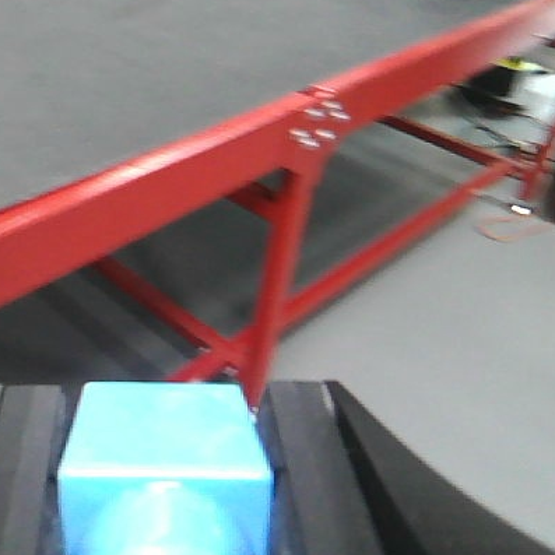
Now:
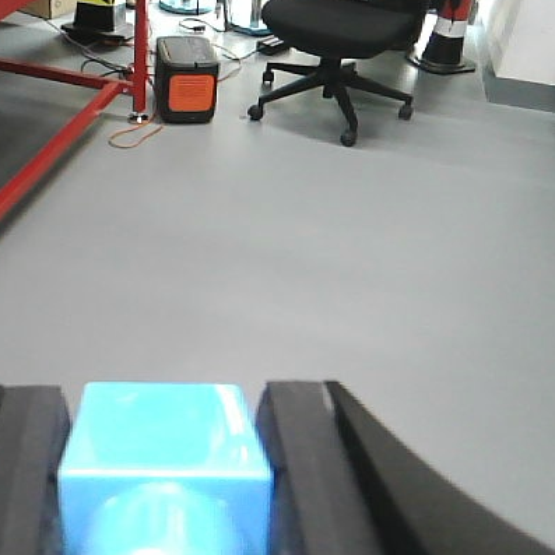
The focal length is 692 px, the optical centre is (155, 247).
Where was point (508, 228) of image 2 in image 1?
out of view
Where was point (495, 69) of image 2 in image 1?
out of view
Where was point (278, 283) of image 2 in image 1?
[447, 338]
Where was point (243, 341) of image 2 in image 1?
[400, 394]
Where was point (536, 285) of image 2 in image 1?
out of view
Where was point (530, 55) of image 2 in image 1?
out of view
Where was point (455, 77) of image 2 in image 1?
out of view
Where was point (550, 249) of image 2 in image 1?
out of view
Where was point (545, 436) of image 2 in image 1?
out of view
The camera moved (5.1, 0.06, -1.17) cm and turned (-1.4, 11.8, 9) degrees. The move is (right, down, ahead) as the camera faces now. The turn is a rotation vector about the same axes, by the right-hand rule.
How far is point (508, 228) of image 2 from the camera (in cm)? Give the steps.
Match in image 1: out of view, so can't triangulate
Estimated depth ~ 214.8 cm
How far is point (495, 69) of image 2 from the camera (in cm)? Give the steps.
Match in image 1: out of view, so can't triangulate
Estimated depth ~ 286.3 cm
